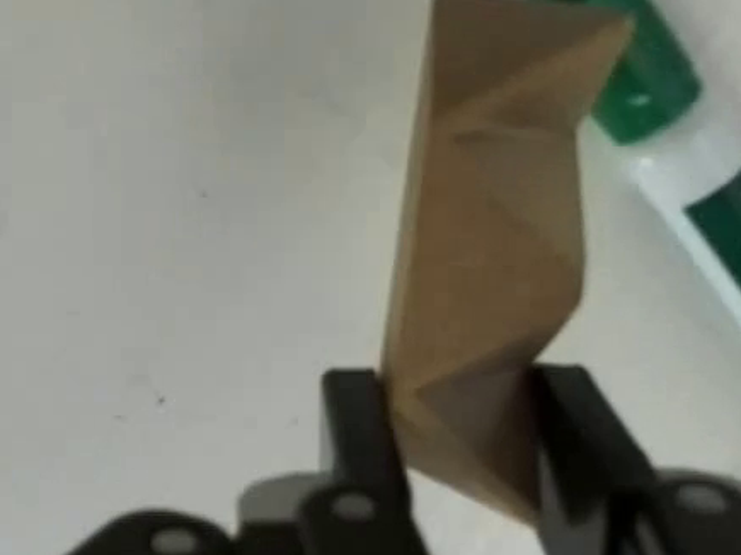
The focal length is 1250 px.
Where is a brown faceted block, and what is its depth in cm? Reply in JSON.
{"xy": [496, 196], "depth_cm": 15.4}
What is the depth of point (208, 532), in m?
0.122
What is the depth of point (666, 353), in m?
0.208
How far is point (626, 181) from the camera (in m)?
0.199
